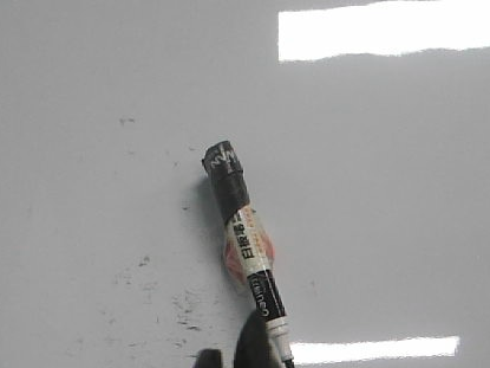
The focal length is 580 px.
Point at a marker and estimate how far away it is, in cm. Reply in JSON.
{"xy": [249, 251], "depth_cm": 32.2}
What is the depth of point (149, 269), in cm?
34.7
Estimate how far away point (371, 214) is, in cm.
35.5
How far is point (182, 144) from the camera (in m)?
0.365
